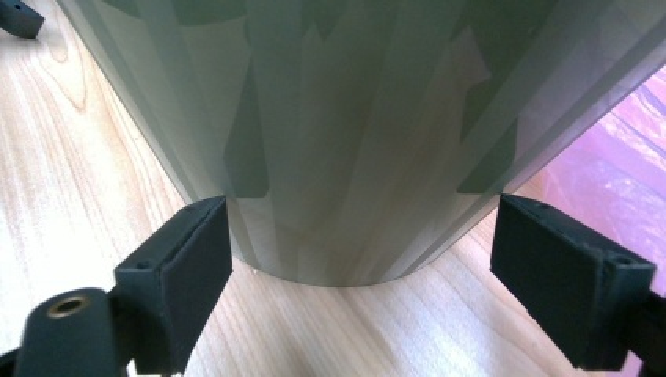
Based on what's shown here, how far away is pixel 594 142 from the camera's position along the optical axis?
22.0 centimetres

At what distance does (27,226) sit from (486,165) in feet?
0.59

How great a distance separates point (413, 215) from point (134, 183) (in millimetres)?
137

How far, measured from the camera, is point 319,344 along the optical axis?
130 millimetres

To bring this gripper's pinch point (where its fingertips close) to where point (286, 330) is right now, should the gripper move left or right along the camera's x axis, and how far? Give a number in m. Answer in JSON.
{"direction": "left", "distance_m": 0.026}

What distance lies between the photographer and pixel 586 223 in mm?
179

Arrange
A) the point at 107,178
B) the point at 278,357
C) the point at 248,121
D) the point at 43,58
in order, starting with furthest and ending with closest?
the point at 43,58, the point at 107,178, the point at 278,357, the point at 248,121

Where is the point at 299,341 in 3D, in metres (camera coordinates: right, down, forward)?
(-0.012, 0.058, 0.130)

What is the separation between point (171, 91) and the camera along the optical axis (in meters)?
0.07

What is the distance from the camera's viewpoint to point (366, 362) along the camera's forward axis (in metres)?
0.13

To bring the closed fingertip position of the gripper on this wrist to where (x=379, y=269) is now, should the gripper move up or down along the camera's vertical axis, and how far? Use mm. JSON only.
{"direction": "down", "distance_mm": 22}

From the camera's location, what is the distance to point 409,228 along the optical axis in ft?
0.33

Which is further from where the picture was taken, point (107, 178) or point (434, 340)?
point (107, 178)

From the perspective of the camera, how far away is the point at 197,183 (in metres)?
0.09

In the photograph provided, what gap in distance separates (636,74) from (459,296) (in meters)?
0.11

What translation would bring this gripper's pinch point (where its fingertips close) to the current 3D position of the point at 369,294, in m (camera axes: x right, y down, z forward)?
(0.007, 0.036, 0.031)

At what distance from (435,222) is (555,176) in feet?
0.46

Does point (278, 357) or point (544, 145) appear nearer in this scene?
point (544, 145)

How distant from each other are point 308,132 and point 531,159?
0.05 metres

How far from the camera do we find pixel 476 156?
7.5cm

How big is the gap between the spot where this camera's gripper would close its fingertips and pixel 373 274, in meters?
0.03

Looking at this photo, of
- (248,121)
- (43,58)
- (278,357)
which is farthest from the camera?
(43,58)

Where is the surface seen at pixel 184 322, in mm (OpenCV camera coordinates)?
(-29, 26, 66)

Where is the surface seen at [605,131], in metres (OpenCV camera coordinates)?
(0.185, -0.040, 0.229)

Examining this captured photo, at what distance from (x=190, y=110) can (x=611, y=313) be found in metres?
0.09

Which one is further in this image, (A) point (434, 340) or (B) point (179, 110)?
(A) point (434, 340)

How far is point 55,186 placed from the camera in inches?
6.21
